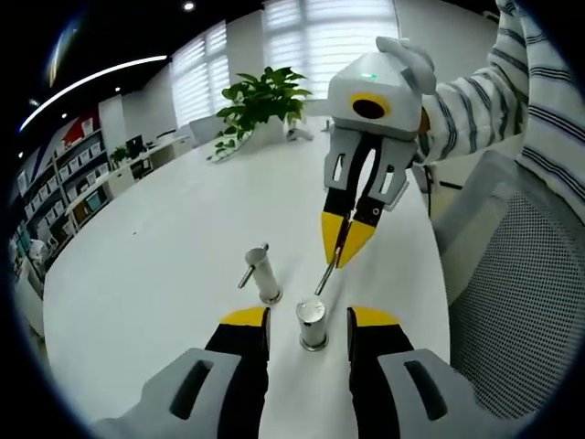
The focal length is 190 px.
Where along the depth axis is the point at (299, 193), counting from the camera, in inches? About 15.4 in
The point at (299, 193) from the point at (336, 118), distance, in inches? About 9.9 in
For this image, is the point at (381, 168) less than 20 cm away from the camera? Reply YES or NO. YES
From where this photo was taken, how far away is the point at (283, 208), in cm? About 34.7 cm
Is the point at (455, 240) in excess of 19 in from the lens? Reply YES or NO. NO
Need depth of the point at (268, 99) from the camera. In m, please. About 0.665 m
